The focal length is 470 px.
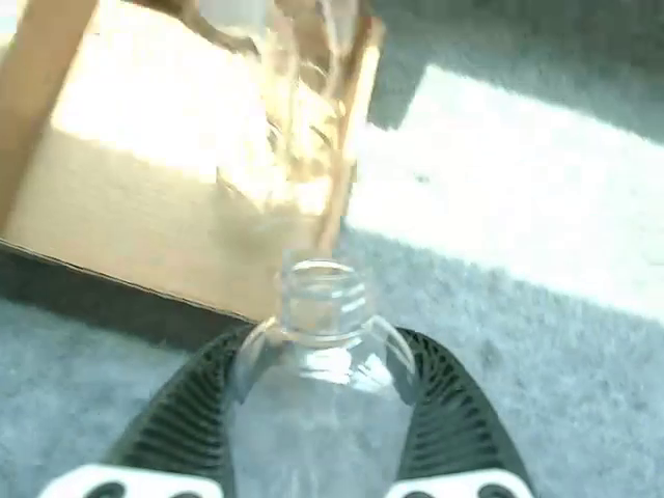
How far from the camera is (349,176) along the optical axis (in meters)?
0.207

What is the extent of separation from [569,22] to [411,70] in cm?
11.4

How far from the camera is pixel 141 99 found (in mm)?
239

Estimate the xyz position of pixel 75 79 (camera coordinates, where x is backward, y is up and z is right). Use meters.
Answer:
(-0.235, 0.085, -0.135)

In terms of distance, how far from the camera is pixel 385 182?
25.4cm

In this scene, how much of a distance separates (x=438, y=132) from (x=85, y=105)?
0.607 ft

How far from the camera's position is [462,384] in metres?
0.095

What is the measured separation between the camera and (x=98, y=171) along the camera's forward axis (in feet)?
0.749

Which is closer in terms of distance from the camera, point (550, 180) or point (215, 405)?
point (215, 405)

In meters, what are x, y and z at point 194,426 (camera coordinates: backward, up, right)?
(-0.085, -0.032, -0.027)

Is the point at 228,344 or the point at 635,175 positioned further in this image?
the point at 635,175

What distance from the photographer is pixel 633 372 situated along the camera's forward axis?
25.3cm

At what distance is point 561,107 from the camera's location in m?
0.283

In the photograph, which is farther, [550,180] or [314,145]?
[550,180]

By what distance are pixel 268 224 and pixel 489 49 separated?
0.172 metres

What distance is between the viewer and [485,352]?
242mm

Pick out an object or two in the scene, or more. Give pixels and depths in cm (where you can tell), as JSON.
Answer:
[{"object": "clear bottle", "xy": [323, 416]}, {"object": "box", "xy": [126, 208], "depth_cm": 22.7}]

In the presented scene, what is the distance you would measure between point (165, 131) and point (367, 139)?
106mm
